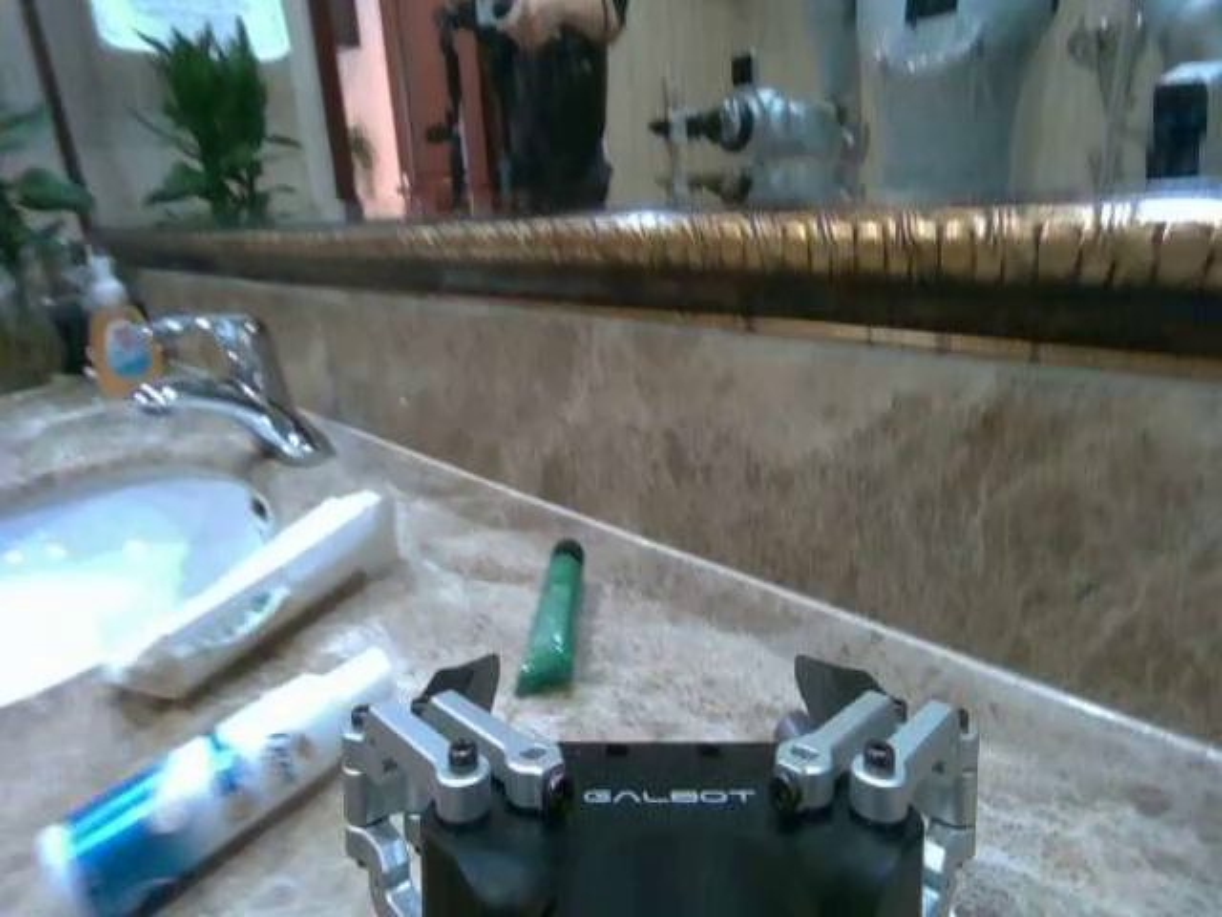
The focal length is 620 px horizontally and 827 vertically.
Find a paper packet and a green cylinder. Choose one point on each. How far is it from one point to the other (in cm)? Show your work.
Paper packet: at (258, 595), depth ≈ 38.2 cm
Green cylinder: at (554, 616), depth ≈ 36.7 cm
Gap in the image plane ≈ 18.5 cm
Depth gap = 38.2 - 36.7 = 1.5 cm
Distance = sqrt(gap in the image plane^2 + depth gap^2) = sqrt(18.5^2 + 1.5^2) = 18.6 cm
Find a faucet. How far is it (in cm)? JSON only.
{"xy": [230, 383], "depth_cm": 66.9}
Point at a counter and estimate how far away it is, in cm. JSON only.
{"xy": [1068, 805], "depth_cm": 26.9}
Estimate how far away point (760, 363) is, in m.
0.38
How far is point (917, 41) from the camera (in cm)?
97.5
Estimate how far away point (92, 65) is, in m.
1.28
